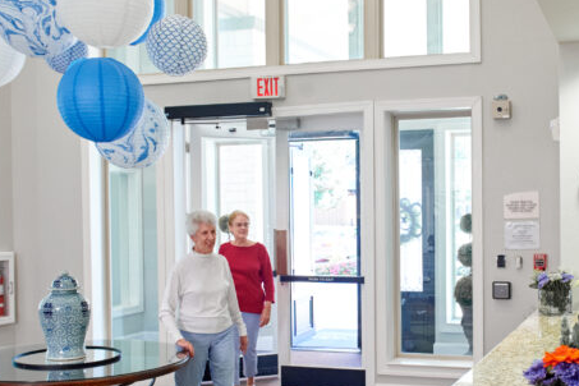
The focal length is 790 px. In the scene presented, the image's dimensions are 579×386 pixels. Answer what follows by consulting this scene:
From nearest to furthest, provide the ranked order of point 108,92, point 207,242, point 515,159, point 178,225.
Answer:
point 108,92
point 207,242
point 515,159
point 178,225

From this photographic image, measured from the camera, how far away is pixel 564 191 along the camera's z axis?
411cm

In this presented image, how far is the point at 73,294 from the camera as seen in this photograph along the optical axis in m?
4.11

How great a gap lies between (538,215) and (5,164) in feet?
14.4

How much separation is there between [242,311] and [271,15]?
2.32 m

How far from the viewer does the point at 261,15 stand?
644cm

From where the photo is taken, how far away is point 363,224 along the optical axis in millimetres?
5930

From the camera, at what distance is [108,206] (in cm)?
689

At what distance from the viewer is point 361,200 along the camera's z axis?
238 inches

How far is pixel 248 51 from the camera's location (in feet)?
21.2

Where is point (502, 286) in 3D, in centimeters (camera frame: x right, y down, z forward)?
(153, 67, 549)

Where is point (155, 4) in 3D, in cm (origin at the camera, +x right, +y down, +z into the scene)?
(-71, -102, 442)

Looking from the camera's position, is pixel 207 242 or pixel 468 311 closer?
pixel 207 242

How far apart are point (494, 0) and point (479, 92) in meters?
0.66

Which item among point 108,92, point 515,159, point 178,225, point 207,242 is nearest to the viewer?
point 108,92

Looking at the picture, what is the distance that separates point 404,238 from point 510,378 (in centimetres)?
347

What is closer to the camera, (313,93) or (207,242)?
(207,242)

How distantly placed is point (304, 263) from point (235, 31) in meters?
1.96

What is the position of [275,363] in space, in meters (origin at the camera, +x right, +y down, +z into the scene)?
(-0.11, 1.45, 6.66)

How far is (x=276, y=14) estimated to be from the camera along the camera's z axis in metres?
6.29

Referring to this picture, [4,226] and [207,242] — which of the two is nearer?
[207,242]

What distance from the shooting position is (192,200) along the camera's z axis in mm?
6643

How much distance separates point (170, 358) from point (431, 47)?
3093mm
